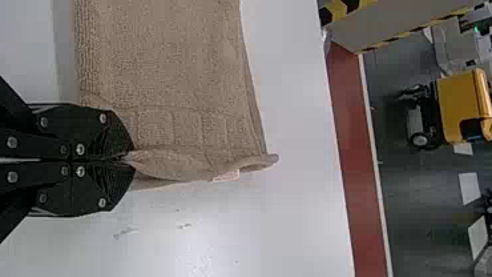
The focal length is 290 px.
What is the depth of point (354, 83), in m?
2.372
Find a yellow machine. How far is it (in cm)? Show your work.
Location: (451, 117)
Endpoints: (444, 78), (455, 143)
Size in pixels = sqrt((455 - 444)^2 + (143 - 78)^2) = 66 px
Real size: about 73.8 cm
Distance = focal length * real size / size in pixels = 290 * 73.8 / 66 = 324.3 cm
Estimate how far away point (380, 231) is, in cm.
234.3
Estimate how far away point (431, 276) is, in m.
3.000
